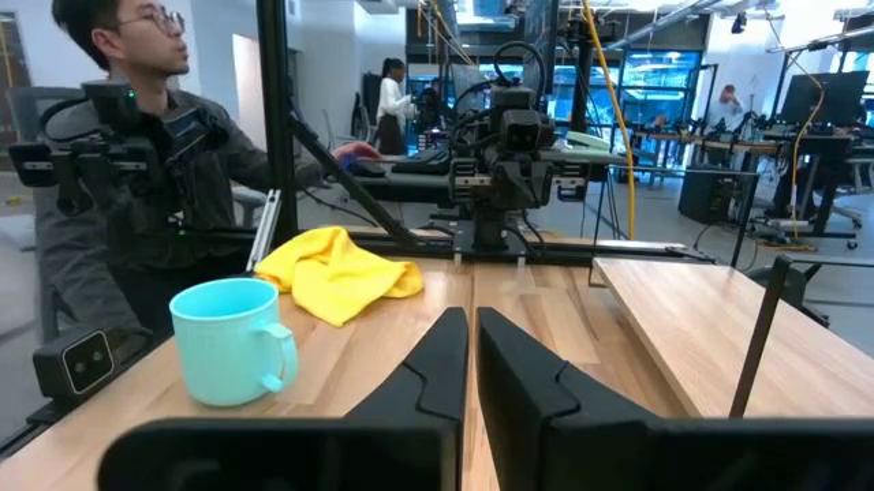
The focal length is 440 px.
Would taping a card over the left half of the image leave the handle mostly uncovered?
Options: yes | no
no
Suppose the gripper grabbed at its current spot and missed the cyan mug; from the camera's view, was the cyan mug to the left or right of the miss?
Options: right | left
left
